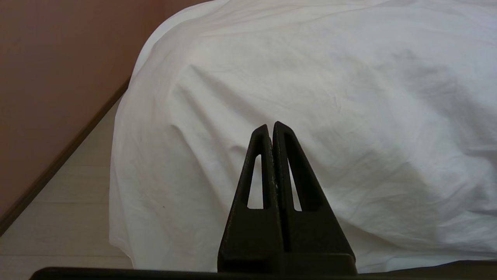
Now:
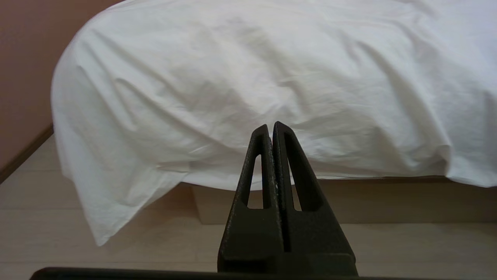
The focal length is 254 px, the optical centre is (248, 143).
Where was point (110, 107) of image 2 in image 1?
[214, 185]
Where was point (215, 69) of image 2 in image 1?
[382, 132]
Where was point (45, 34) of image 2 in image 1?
[62, 41]
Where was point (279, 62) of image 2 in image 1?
[478, 121]
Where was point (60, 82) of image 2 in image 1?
[133, 141]
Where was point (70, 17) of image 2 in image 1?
[88, 22]
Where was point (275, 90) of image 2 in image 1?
[462, 161]
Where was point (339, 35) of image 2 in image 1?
out of view
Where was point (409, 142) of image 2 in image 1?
out of view
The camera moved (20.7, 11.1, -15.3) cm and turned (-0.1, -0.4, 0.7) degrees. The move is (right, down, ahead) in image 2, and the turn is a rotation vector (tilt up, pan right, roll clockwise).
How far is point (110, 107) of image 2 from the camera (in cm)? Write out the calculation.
Match in image 1: (214, 185)
Lens distortion: small
Corrected for the turn = (214, 185) rotated by (0.1, 0.4, -0.7) degrees = (216, 185)
Disparity in x = 216 - 110 = 106 px
Pixels from centre = 216 - 248 = -32 px
Depth = (focal length × move right - pixels from centre × move ahead) / disparity = (254 × 20.7 - (-32) × (-15.3)) / 106 = (5257.8 - 489.6) / 106 = 4768.2 / 106 = 45.0 cm
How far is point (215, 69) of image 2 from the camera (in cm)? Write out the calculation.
Match in image 1: (382, 132)
Lens distortion: small
Corrected for the turn = (382, 132) rotated by (0.1, 0.4, -0.7) degrees = (384, 130)
Disparity in x = 384 - 215 = 169 px
Pixels from centre = 384 - 248 = 136 px
Depth = (focal length × move right - pixels from centre × move ahead) / disparity = (254 × 20.7 - 136 × (-15.3)) / 169 = (5257.8 - (-2080.8)) / 169 = 7338.6 / 169 = 43.4 cm
